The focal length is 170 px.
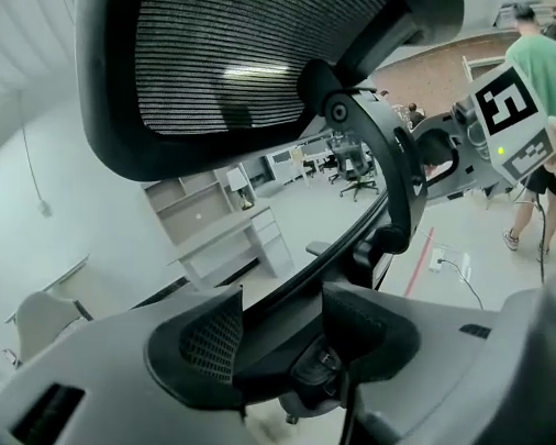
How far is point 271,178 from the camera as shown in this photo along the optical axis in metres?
5.143

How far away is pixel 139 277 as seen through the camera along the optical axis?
1.241 m

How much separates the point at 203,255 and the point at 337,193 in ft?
7.894

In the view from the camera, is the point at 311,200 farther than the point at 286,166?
No

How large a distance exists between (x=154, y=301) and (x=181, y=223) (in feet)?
2.764

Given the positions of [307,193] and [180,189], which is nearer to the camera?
[180,189]

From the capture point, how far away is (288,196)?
3837 millimetres

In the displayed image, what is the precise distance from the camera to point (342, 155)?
2.232 metres

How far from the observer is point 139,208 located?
3.774 feet

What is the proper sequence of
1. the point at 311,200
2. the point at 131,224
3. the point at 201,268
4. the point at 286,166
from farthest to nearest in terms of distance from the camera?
the point at 286,166 → the point at 311,200 → the point at 201,268 → the point at 131,224

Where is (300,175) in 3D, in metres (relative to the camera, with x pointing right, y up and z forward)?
(0.713, 1.498, 5.067)

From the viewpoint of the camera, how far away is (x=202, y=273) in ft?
4.899

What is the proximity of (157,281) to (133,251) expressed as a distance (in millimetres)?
363

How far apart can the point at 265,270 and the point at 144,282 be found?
47.81 inches

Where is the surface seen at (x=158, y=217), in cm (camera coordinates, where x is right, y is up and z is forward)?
(-103.4, 3.0, 127.0)

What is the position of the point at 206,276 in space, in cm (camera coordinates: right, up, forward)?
(-67.8, -51.7, 148.5)

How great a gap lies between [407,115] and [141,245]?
364.5 cm

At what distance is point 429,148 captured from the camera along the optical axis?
15.8 cm

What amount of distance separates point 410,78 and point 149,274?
6.496 m

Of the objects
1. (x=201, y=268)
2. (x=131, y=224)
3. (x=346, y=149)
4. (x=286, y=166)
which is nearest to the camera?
(x=131, y=224)

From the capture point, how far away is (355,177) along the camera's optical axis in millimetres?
2302

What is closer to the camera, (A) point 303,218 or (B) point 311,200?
(A) point 303,218

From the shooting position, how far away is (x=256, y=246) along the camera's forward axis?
64.15 inches
